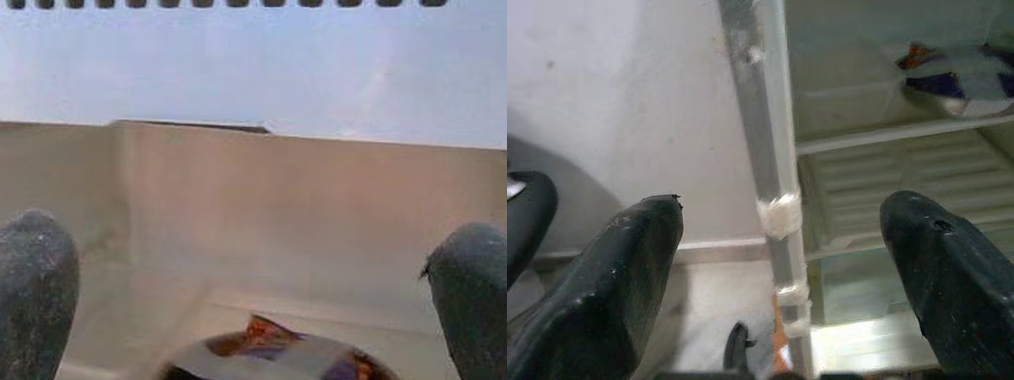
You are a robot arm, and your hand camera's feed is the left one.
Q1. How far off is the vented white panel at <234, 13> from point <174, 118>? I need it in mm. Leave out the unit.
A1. 51

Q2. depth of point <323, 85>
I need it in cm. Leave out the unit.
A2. 22.5

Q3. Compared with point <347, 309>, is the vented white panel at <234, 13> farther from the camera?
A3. No.

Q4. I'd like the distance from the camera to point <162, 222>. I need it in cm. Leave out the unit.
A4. 53.6

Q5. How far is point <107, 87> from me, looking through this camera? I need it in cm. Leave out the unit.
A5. 25.1

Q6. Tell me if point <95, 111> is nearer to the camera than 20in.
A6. Yes.

